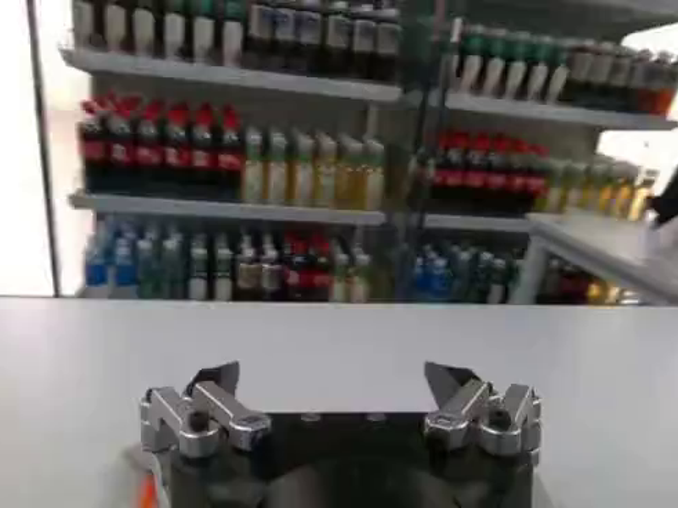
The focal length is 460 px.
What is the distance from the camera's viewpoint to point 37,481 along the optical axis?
0.294m

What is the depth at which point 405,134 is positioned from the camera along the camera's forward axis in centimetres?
129.8

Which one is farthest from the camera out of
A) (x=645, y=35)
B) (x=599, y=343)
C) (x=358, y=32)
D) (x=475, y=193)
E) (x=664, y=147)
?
(x=645, y=35)

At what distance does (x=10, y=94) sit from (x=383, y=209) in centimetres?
143.6

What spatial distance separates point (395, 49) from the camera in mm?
1310

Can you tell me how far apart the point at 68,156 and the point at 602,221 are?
1820mm

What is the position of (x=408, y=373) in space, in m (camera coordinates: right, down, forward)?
(0.072, 0.126, 0.486)

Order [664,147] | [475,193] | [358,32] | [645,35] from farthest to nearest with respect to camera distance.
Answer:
[645,35], [664,147], [475,193], [358,32]

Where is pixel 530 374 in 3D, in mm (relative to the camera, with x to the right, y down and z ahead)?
(213, 135, 519)

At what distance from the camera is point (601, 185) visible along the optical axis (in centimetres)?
158.6

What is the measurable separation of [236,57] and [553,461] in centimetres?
115.8

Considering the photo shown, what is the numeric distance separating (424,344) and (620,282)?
75.8 centimetres

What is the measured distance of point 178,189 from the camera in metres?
1.260

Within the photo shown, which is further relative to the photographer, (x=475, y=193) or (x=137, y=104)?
(x=475, y=193)

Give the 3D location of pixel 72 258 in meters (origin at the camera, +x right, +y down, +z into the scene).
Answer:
(-1.123, 0.020, 1.838)

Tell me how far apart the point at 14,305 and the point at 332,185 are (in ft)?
3.143

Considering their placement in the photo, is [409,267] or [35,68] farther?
[409,267]

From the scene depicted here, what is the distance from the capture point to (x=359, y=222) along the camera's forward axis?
1.380 m

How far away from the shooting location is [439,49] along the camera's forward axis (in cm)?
114.7

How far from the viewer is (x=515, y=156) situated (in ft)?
4.864

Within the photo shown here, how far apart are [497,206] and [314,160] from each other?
63.2 cm

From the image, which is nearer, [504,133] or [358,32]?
[358,32]

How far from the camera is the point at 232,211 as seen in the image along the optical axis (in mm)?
1273
